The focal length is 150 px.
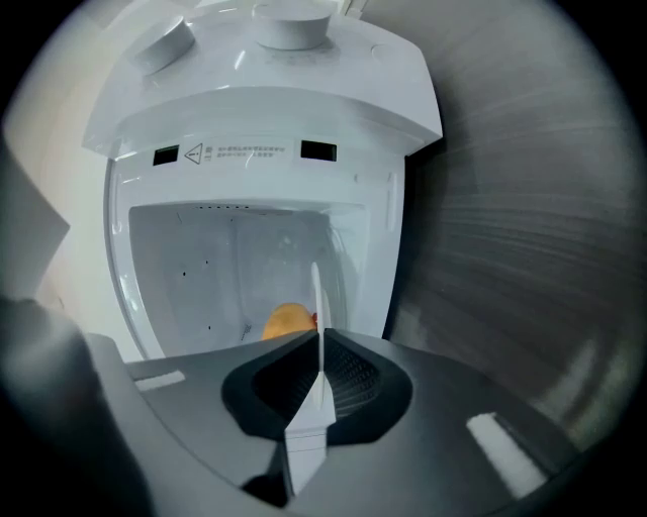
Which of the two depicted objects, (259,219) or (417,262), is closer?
(417,262)

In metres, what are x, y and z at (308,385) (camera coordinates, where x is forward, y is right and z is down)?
(0.088, -0.010, 0.091)

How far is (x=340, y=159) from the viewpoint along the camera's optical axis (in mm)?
87

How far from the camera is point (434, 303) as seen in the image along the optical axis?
0.301 ft

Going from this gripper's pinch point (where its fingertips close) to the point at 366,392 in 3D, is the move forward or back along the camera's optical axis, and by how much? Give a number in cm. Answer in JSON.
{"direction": "back", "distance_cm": 4.6}

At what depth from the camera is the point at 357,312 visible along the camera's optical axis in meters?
0.126

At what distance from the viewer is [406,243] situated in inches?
4.77

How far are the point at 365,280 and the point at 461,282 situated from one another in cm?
6.7

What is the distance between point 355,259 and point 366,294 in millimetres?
31

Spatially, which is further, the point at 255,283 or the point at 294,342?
the point at 255,283

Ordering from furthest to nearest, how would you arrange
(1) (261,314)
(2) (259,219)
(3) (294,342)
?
1. (1) (261,314)
2. (2) (259,219)
3. (3) (294,342)

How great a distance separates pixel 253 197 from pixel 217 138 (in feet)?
0.146

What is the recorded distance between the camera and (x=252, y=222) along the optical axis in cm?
27.1

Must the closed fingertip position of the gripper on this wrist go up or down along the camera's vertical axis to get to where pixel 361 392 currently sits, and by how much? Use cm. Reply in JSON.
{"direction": "down", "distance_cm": 2.0}

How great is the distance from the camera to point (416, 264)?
0.111 m

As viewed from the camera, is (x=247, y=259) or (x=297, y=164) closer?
(x=297, y=164)

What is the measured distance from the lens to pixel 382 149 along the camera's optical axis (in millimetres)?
89

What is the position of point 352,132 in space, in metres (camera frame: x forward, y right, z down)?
(0.077, 0.018, -0.074)

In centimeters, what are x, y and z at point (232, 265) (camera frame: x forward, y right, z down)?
(27.2, -17.6, 1.9)

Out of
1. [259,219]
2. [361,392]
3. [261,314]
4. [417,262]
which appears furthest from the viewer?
[261,314]

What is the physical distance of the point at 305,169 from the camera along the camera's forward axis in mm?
84

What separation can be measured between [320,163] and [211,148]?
0.222 feet

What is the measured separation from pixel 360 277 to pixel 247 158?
0.373 feet

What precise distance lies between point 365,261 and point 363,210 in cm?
3.8

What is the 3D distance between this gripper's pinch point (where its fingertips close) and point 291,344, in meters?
0.028

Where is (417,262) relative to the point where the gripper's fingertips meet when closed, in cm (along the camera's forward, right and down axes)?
(0.3, 8.1, -4.8)

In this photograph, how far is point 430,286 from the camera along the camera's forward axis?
0.317ft
